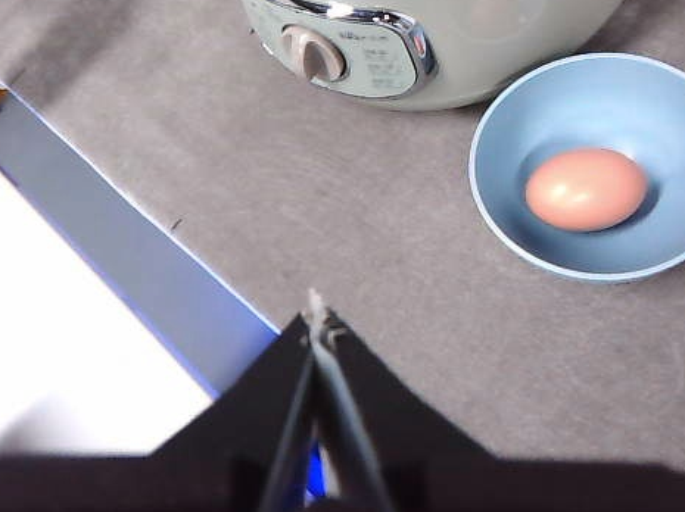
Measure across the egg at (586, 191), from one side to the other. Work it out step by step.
Physical span ≈ 4.4 cm
Edge pixels: (586, 147), (586, 231)
Span in pixels = 231 - 147 = 84 px
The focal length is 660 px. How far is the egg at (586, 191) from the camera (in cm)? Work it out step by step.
Distance = focal length * physical span / span in pixels = 660 * 4.4 / 84 = 34.6 cm
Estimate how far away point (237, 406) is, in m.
0.09
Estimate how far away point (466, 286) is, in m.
0.37
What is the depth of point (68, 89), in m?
0.53
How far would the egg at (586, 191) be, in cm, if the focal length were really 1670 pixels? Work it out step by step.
Distance = focal length * physical span / span in pixels = 1670 * 4.4 / 84 = 87.5 cm
